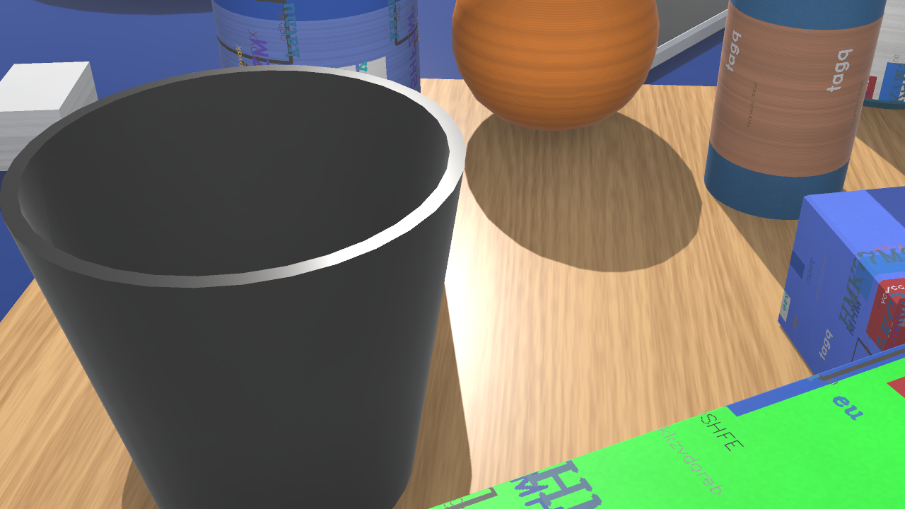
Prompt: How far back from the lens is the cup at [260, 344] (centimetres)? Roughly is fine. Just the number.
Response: 16

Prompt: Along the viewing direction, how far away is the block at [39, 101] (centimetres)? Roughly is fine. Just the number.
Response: 33

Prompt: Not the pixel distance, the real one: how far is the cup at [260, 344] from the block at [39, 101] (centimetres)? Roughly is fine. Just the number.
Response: 22

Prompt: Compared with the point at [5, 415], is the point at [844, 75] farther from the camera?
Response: Yes

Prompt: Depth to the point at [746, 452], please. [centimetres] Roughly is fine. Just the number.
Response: 13

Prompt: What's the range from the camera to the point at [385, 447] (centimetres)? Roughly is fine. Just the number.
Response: 19

